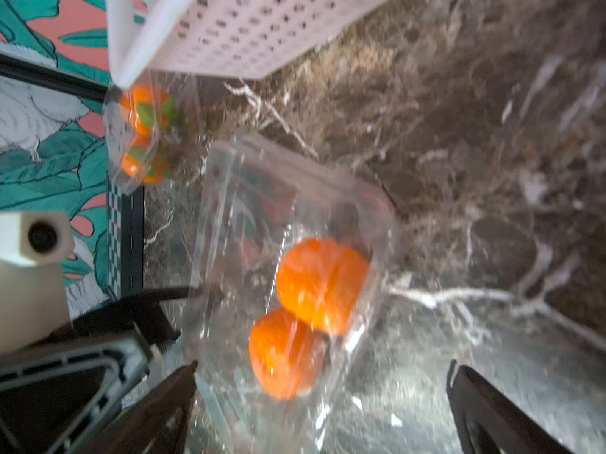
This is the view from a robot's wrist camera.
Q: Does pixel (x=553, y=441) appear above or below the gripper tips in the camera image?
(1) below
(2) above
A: 1
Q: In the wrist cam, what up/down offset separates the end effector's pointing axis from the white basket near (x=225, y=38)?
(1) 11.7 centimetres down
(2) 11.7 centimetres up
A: 2
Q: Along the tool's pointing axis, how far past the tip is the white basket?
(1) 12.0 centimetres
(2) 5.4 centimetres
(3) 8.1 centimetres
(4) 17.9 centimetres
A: 1
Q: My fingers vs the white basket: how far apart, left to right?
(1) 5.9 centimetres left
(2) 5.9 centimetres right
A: 1
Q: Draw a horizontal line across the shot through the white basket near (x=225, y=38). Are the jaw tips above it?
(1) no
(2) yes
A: 1
